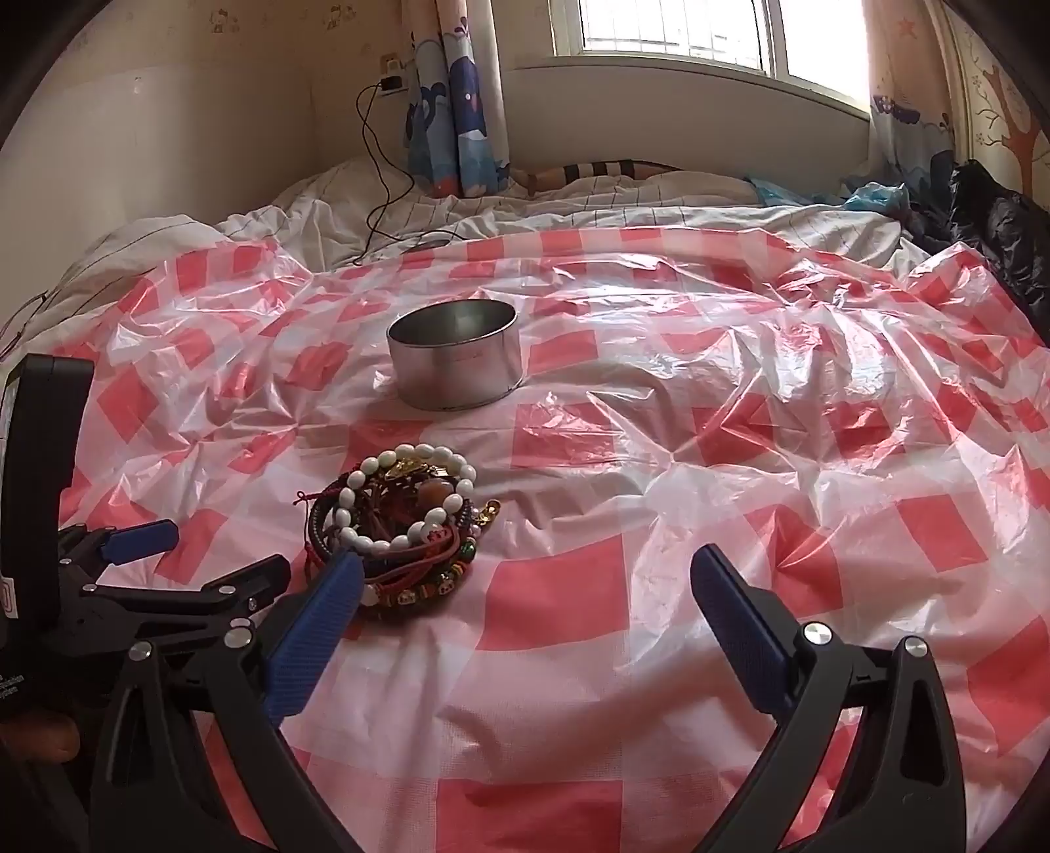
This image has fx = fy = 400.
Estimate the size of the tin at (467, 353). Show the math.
Actual size ≈ 9.0 cm
Opposite edges: (392, 361), (520, 348)
Apparent size = sqrt((520 - 392)^2 + (361 - 348)^2) = 129 px
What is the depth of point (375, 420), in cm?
27.0
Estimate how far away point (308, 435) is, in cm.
26.8
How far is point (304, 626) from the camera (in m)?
0.07
